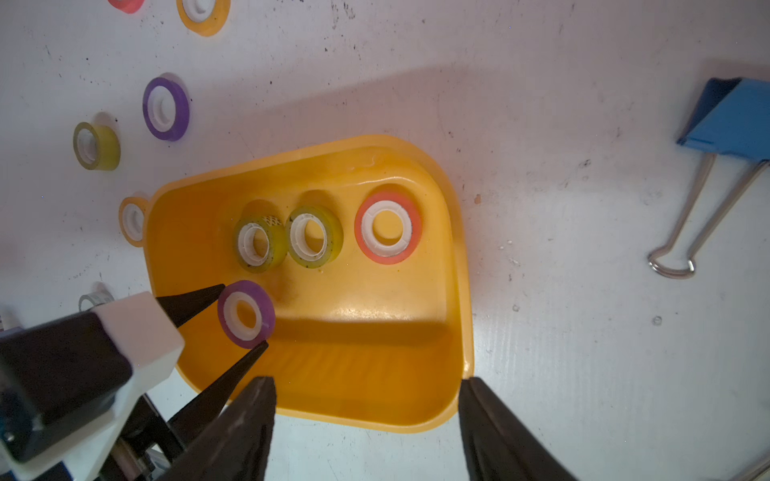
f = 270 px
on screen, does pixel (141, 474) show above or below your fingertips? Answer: Pixel (141, 474) appears below the fingertips in the image.
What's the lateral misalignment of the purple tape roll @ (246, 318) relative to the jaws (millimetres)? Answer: 118 mm left, approximately.
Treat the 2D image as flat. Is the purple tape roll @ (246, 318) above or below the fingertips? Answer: In the 2D image, the purple tape roll @ (246, 318) is above the fingertips.
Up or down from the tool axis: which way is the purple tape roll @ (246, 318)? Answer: It's down in the gripper's frame.
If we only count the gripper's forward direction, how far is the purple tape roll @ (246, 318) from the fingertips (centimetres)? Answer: Looks like 12.5 cm.
